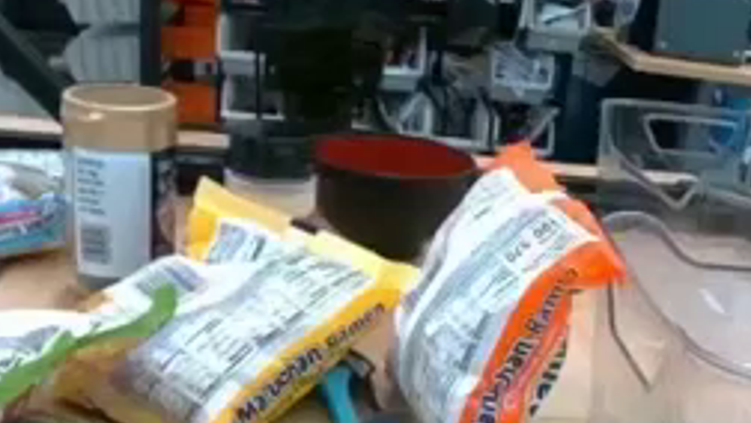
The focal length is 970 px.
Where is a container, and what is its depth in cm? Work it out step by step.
Location: (120, 114)
Opposite edges: (70, 186), (174, 186)
Apparent size = 174 − 70 = 104 px
True size ≈ 5.3 cm
Depth = focal length × true size ÷ apparent size = 970 × 5.3 ÷ 104 = 49.4 cm
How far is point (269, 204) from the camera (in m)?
0.492
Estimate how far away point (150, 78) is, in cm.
269.4
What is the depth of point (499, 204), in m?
0.443
